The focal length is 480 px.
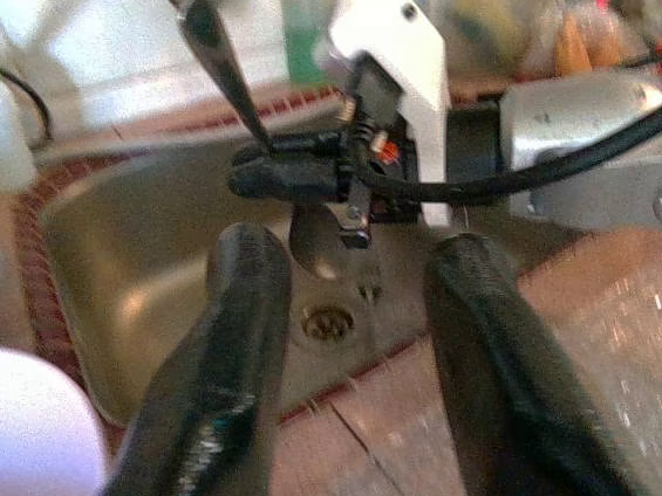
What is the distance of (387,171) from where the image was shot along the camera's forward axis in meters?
0.187

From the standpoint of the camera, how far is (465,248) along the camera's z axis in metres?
0.097

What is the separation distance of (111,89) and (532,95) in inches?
16.16

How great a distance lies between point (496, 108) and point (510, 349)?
0.537 ft

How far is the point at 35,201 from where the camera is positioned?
36.0 centimetres

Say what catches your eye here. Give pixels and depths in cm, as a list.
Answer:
- spoon (222, 59): 18.6 cm

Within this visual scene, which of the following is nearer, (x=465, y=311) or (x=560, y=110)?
(x=465, y=311)

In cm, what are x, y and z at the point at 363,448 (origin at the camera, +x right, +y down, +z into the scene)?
(1.2, 7.6, 17.9)

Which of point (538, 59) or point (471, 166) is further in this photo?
point (538, 59)

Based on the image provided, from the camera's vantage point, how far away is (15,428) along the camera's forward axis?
5.48 inches

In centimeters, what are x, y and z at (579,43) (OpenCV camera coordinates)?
(23.3, -19.2, 44.7)

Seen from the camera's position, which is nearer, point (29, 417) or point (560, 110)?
point (29, 417)

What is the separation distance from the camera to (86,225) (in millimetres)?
390

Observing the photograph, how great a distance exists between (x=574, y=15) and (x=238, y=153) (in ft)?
1.242

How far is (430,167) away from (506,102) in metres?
0.044

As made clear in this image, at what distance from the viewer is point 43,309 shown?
0.844 ft

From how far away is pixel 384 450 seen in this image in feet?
0.581

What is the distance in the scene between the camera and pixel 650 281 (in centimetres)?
24.3
